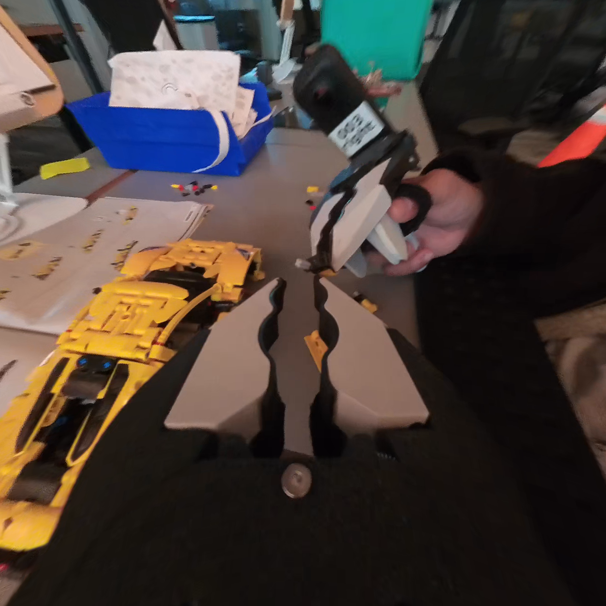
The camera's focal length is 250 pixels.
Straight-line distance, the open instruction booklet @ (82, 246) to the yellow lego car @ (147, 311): 24 centimetres.
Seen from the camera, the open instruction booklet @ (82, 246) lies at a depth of 33 centimetres.
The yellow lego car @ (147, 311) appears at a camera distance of 18 centimetres.
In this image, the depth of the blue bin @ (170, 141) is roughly 43 centimetres.
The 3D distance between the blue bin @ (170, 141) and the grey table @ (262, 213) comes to 22 centimetres.
